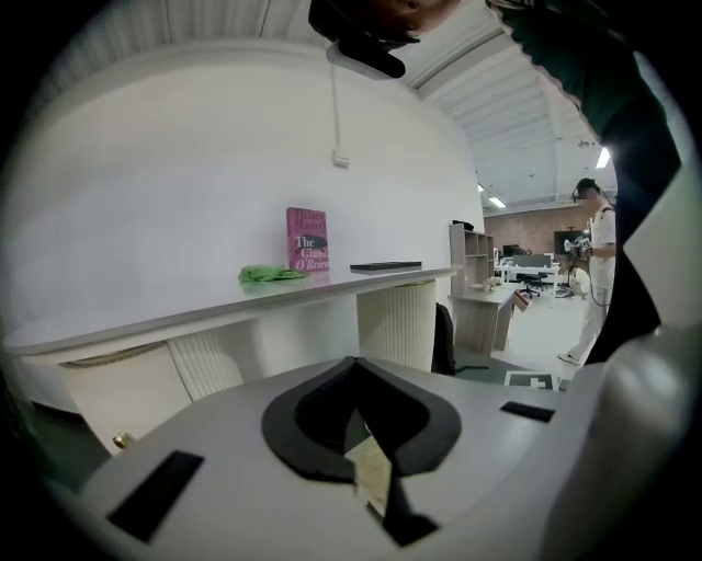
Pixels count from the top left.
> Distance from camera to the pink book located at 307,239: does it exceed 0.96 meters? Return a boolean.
False
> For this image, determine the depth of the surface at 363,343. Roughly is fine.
0.55 meters.
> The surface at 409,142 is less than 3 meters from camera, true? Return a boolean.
True
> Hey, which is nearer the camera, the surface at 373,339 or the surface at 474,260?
The surface at 373,339.
